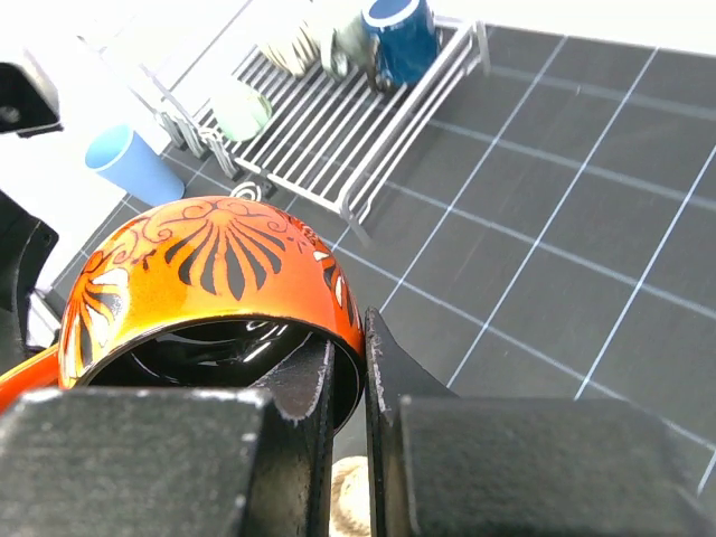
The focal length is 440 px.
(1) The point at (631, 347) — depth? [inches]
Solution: 15.7
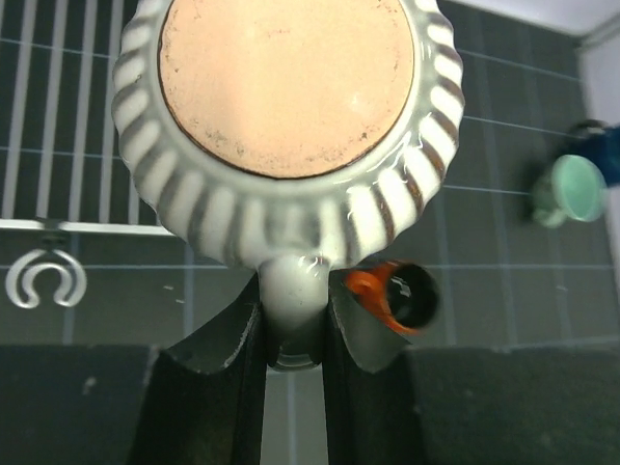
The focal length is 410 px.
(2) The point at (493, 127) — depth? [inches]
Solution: 24.1
